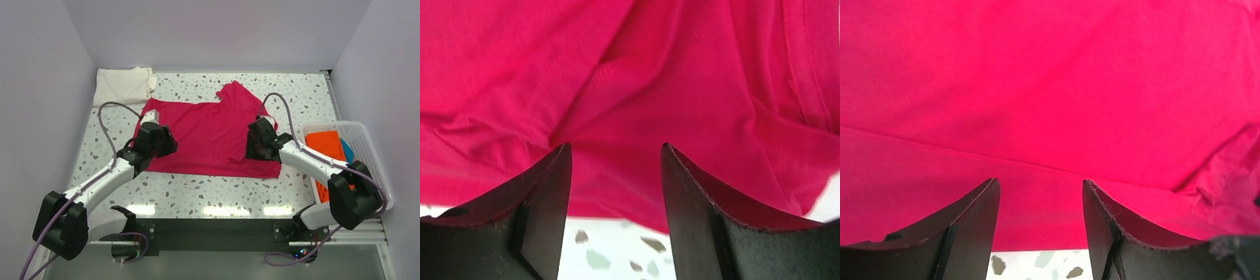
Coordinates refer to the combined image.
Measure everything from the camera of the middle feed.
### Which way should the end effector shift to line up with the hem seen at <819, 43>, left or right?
Right.

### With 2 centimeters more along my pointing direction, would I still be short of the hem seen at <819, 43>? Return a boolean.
True

